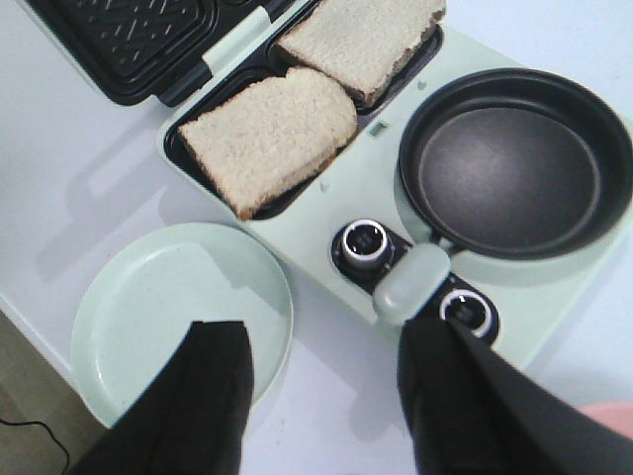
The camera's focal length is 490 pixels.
From the camera, how far is the surface at [303, 349]? Use a full sentence. The surface at [303, 349] lies at roughly 39.9 centimeters from the camera.
So how far away from us is the surface at [294, 218] in this picture? Use a full sentence. Along the camera's viewing axis, the surface at [294, 218] is 38.5 centimeters out.
How much is the distance from the surface at [205, 110] to the surface at [558, 353]? Use a full sentence. As the crow flies, the surface at [205, 110] to the surface at [558, 353] is 35.8 centimeters.
Which object, the surface at [417, 446] or the surface at [130, 458], has more distance to the camera? Use a full sentence. As for the surface at [417, 446] and the surface at [130, 458], the farther away is the surface at [417, 446].
Guess how far the surface at [205, 110] is from the lens. Use a full sentence. The distance from the camera to the surface at [205, 110] is 44.5 centimeters.
Could you check if the surface at [407, 253] is closer to the camera than 26 centimeters? Reply YES or NO. NO
